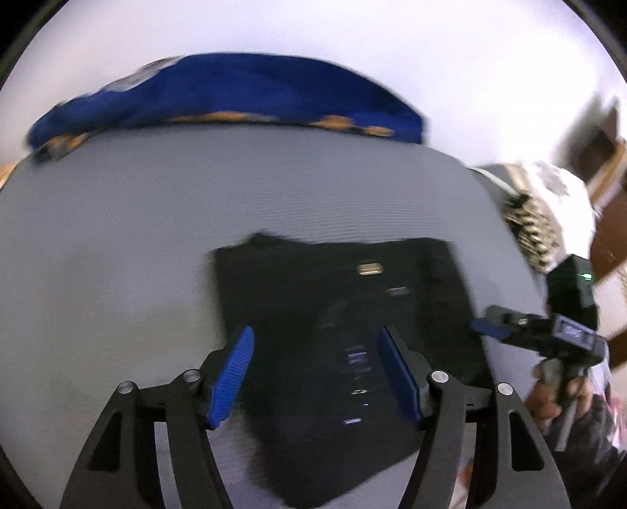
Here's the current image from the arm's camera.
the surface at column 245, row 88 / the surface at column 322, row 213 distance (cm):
22.8
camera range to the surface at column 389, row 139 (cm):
45.0
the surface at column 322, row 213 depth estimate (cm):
28.1
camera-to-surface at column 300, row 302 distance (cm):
21.4
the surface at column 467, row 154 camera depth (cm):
62.4
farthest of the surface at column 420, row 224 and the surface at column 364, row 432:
surface at column 420, row 224
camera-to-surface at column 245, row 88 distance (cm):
27.6
